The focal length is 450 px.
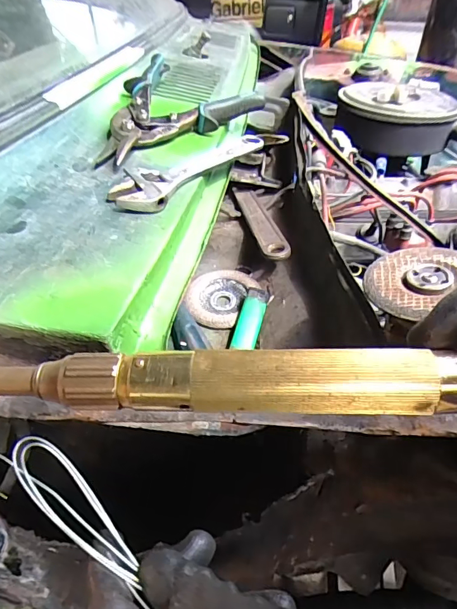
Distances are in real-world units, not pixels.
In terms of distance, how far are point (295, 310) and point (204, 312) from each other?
0.304ft

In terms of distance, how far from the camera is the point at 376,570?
0.367m

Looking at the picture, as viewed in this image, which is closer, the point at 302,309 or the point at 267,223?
the point at 302,309

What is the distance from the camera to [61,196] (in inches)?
13.24

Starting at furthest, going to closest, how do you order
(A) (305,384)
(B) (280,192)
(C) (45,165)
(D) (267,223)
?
1. (B) (280,192)
2. (D) (267,223)
3. (C) (45,165)
4. (A) (305,384)

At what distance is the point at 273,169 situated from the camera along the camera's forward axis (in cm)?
65.1

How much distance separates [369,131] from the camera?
886 millimetres

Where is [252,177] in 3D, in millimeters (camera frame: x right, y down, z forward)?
(33, -173, 614)

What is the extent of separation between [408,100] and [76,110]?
735mm

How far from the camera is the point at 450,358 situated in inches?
7.28

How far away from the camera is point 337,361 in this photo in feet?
0.612

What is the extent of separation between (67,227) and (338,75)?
112.1cm

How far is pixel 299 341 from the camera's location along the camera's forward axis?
0.417 m

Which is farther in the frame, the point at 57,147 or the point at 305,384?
the point at 57,147

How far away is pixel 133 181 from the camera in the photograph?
34.0 cm

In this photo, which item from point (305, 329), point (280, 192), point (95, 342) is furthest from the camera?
point (280, 192)

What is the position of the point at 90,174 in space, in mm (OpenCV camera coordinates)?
(-112, -106, 365)

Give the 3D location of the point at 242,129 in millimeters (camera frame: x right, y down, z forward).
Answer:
(17, -211, 539)

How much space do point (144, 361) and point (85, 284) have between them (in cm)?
10.1

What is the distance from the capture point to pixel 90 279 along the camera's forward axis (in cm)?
27.5

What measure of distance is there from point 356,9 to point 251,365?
2116mm

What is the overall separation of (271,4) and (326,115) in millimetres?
1385

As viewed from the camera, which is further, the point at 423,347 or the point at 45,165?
the point at 45,165
